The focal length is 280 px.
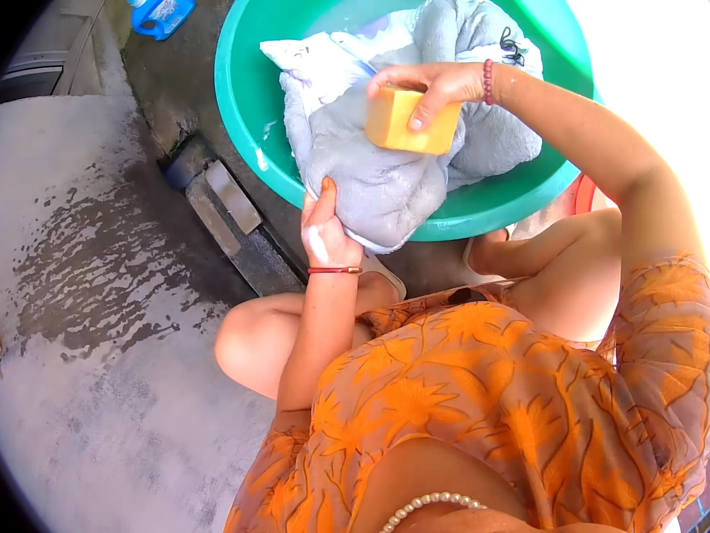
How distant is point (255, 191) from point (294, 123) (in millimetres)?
339

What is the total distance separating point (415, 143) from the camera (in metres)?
0.299

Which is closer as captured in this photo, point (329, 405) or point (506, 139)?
point (329, 405)

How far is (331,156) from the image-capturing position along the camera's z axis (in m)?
0.322

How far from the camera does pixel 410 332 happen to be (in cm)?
25.7

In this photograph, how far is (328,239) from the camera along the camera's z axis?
31.1 cm

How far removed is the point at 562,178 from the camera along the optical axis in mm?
361

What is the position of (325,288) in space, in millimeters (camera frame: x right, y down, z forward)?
(-34, 25, 318)

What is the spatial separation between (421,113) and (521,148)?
22.6 cm

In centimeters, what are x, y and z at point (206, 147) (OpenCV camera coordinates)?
(-46.6, -36.4, 70.0)

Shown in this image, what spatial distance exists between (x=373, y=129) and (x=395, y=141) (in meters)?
0.051

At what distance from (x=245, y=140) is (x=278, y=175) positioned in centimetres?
9.4

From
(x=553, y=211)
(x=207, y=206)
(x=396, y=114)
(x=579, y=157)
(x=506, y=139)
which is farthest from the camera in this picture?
(x=207, y=206)

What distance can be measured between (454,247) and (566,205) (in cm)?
35.1

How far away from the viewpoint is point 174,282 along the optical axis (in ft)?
1.813

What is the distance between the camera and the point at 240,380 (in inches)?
14.39

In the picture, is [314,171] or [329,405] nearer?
[329,405]

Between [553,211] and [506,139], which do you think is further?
[553,211]

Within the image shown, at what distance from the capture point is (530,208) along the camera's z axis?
392 mm

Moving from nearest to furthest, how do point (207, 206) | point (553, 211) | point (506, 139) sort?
1. point (506, 139)
2. point (553, 211)
3. point (207, 206)

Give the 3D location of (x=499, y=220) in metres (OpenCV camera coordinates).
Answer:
(0.243, -0.078, 0.415)

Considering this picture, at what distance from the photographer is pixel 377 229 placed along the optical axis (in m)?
0.330

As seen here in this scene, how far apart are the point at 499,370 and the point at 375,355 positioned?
119mm
